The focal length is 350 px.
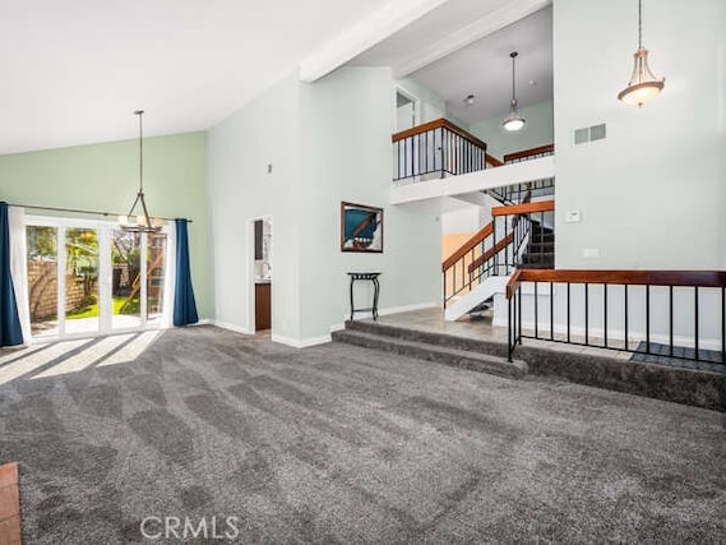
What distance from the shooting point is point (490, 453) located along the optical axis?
2212 millimetres

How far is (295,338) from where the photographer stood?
17.4 feet

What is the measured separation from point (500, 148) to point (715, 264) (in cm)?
684

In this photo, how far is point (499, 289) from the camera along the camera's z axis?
16.2 feet

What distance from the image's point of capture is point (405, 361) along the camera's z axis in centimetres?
440

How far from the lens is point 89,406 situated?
3.10m

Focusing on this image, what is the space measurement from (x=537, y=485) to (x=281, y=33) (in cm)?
494

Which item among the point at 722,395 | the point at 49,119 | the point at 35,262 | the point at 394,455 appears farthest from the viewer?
the point at 35,262

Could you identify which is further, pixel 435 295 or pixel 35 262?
pixel 435 295

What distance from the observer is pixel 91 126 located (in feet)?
17.7

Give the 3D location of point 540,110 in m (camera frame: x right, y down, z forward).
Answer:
(4.40, -4.02, 8.74)

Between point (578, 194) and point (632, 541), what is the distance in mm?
3865

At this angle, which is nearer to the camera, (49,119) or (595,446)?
(595,446)

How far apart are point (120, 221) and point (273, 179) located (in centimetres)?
230

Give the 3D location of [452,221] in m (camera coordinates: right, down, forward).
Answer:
(2.78, -1.59, 11.00)

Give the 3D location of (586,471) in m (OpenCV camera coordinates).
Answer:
(1.27, 1.13, 2.00)

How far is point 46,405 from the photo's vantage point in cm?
314

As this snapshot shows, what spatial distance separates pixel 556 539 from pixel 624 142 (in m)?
4.23

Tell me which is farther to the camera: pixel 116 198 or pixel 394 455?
pixel 116 198

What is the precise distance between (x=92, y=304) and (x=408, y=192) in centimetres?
600

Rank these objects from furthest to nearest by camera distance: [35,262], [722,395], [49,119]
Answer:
[35,262]
[49,119]
[722,395]

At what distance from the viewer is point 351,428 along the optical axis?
261 centimetres

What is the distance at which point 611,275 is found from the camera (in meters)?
3.21
